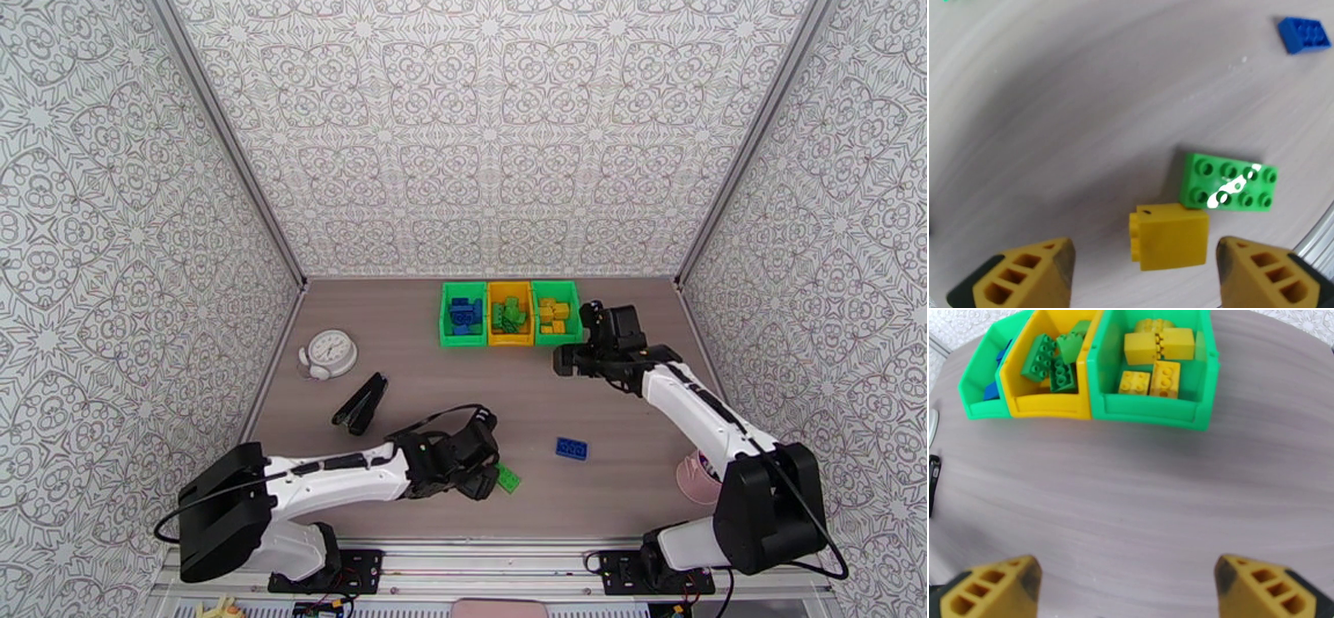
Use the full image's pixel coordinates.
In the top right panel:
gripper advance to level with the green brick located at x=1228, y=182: 4 centimetres
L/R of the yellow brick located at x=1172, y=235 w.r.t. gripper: right
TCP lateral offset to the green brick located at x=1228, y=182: right: 5 centimetres
